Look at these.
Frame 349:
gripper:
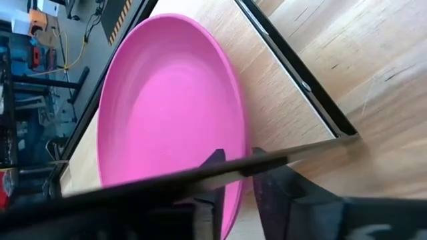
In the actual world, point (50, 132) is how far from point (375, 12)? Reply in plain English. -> approx 407.1 cm
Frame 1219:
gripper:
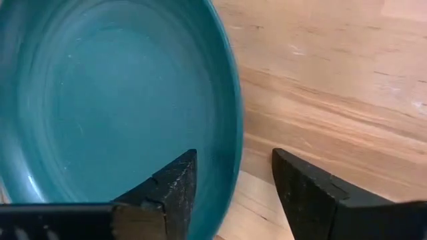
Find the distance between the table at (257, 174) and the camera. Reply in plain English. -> It's roughly 11.6 cm from the lens.
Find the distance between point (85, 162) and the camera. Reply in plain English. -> It's roughly 15.3 cm from the lens.
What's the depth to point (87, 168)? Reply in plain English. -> Roughly 15.3 cm.
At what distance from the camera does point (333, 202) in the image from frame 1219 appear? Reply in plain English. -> Maybe 6.1 cm.
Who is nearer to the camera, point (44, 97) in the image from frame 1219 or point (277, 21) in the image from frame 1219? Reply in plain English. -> Point (277, 21) in the image from frame 1219 is nearer the lens.
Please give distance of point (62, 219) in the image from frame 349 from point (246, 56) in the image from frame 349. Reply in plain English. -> The distance is about 18.4 cm.
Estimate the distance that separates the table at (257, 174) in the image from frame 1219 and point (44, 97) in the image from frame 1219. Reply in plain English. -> Estimated: 16.4 cm.
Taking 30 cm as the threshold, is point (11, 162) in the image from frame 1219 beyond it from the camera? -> no
